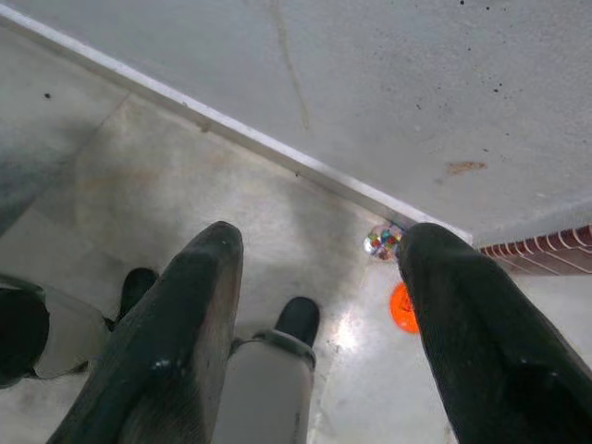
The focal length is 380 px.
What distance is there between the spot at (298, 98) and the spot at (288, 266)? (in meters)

Close to 0.334 meters.

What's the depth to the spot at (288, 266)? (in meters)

0.663 meters from the camera.

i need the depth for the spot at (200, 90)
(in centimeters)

55.2 centimeters from the camera.

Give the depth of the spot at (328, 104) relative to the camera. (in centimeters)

Depth: 38.5 centimeters.

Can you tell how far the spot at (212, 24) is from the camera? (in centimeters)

35.5 centimeters.

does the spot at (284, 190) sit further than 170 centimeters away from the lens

no

